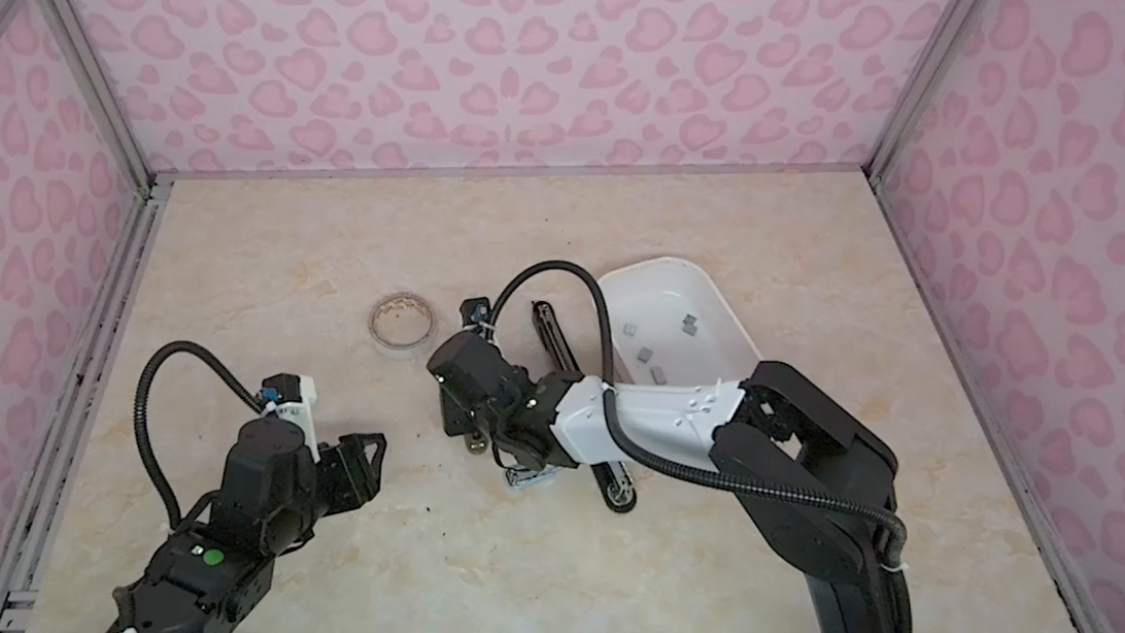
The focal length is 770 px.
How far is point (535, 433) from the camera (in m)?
0.69
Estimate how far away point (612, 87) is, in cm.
114.6
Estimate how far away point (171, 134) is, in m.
1.22
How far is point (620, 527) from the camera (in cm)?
87.8
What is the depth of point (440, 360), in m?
0.75
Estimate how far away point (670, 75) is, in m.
1.13
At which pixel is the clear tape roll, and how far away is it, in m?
(400, 320), 1.056 m
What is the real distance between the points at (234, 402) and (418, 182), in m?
0.57
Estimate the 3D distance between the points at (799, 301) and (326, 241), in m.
0.69
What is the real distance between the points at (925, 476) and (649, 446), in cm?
51.2
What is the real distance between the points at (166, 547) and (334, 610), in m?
0.28
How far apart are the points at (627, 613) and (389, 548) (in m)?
0.27
